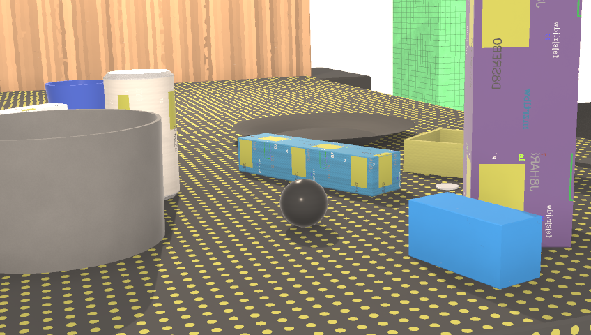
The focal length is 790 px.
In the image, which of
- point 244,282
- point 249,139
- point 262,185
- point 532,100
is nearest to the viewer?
point 244,282

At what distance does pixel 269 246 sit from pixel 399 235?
0.104 m

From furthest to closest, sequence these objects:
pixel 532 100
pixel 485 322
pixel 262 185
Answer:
pixel 262 185
pixel 532 100
pixel 485 322

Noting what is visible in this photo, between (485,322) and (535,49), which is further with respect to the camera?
(535,49)

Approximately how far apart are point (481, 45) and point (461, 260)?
15.4cm

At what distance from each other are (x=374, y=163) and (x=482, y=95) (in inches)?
7.69

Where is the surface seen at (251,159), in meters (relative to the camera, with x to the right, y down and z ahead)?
(-0.048, -0.009, 0.868)

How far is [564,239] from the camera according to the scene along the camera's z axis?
1.907ft

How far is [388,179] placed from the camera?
2.513 feet

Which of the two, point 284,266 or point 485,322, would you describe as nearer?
point 485,322

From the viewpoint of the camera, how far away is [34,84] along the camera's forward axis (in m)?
1.890

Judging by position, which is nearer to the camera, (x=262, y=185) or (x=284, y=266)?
(x=284, y=266)

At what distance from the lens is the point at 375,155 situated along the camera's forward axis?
2.470 ft

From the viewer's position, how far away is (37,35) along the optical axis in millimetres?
1872

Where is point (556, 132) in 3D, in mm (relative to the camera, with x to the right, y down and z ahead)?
(187, -25, 567)

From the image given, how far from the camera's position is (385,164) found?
2.491ft

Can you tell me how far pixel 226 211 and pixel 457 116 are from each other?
0.660 m

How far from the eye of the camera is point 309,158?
0.805m

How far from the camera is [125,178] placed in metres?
0.574

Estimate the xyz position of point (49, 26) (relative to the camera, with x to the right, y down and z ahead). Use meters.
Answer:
(-0.583, -0.332, 1.876)

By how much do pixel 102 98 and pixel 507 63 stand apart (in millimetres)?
596

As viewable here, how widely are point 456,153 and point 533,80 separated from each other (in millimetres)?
266

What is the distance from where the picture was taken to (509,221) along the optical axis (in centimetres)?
50.0
